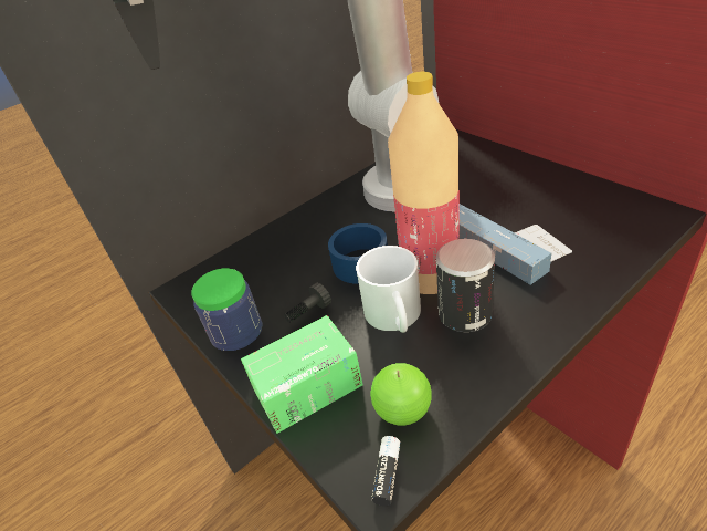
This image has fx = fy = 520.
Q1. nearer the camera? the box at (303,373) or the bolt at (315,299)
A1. box

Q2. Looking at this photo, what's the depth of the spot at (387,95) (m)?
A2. 0.818

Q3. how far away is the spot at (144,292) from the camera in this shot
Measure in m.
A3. 1.039

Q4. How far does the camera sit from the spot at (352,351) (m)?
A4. 0.630

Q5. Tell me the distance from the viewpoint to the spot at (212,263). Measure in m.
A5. 0.907

